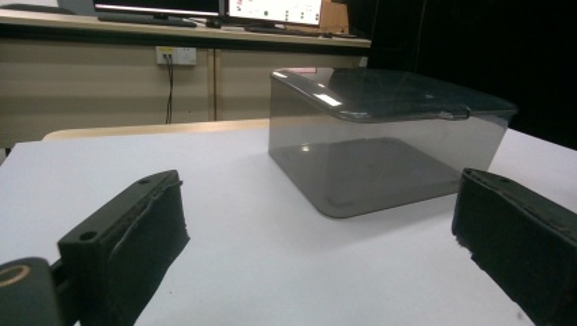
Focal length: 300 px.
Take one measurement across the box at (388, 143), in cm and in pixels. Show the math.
Real span ≈ 25.7 cm
Edge pixels: (268, 143), (500, 143)
Span in the image = 500 - 268 = 232 px
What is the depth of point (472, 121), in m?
0.282
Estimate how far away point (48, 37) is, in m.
1.100
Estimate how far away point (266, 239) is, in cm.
23.9
